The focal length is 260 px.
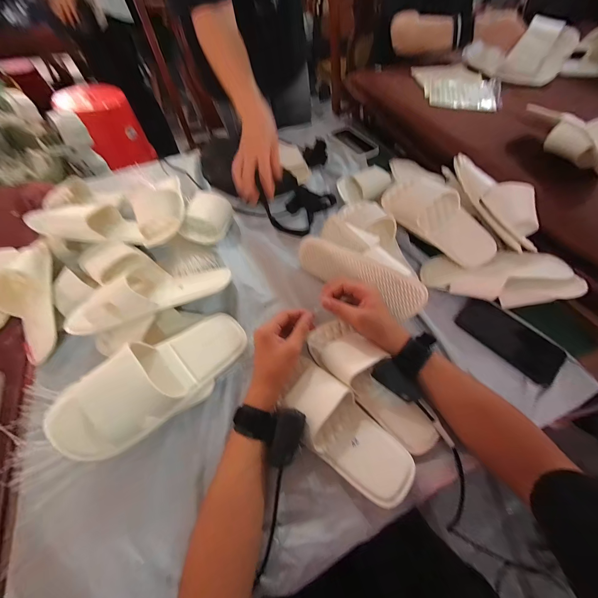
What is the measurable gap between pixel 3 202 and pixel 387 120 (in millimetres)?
1072

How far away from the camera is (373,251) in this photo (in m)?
0.466

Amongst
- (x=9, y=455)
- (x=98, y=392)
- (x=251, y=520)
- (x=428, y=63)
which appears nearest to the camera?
(x=251, y=520)

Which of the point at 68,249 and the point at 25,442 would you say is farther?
the point at 68,249

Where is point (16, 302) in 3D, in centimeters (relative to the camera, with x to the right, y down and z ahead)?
(-56.4, 0.8, 52.4)

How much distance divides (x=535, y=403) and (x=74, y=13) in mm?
2084

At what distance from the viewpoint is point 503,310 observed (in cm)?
47.8

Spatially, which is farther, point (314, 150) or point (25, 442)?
point (314, 150)

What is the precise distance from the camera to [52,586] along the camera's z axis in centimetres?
33.0

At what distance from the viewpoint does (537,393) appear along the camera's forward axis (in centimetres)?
40.9

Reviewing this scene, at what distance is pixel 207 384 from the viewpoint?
413 millimetres

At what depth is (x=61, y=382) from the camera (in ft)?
1.511

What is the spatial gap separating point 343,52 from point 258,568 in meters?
1.647

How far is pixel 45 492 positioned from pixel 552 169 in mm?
1074

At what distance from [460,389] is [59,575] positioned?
57.7cm

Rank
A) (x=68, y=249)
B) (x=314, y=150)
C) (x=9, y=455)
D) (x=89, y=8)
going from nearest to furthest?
(x=9, y=455), (x=68, y=249), (x=314, y=150), (x=89, y=8)

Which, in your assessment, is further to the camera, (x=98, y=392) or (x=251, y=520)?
(x=98, y=392)

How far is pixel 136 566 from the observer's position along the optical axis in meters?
0.336

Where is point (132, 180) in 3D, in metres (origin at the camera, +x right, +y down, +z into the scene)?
(-0.443, -0.315, 0.697)

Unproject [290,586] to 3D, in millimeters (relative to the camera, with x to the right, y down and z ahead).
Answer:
(-10, 353, 321)

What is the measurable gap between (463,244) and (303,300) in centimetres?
32.0

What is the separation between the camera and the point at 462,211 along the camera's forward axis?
0.500 meters

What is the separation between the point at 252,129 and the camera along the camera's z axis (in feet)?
1.584
